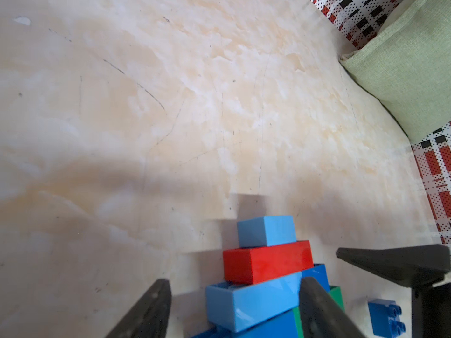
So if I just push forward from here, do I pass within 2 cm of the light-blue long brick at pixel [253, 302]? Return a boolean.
False
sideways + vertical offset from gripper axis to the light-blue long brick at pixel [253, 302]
1.1 cm to the right and 3.6 cm down
